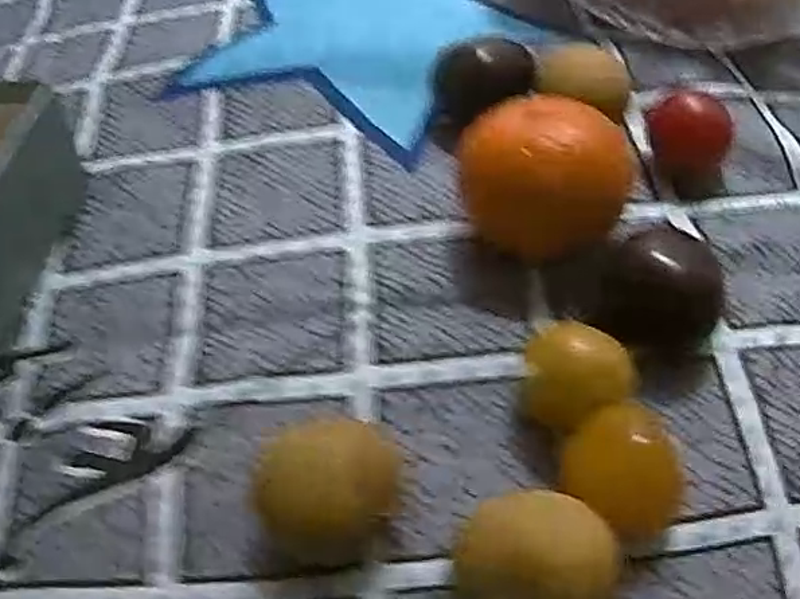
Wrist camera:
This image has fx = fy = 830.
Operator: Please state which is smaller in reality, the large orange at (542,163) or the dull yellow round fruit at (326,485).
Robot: the dull yellow round fruit
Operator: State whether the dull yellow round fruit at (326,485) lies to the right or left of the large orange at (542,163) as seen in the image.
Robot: left
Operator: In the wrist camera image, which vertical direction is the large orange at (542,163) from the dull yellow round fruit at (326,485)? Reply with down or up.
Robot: up
